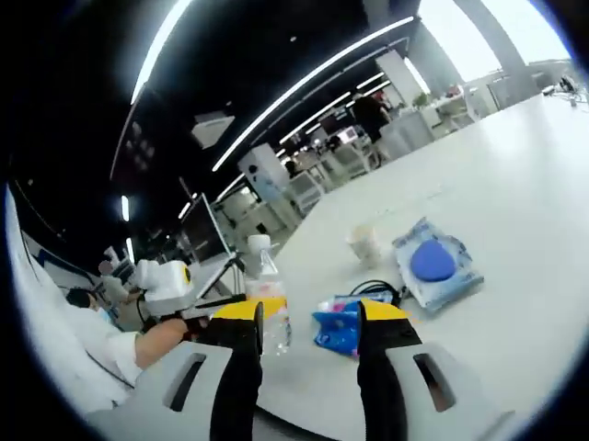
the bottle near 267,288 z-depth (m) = 0.230
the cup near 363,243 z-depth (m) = 0.374
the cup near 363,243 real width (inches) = 2.1
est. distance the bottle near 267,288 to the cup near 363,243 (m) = 0.220
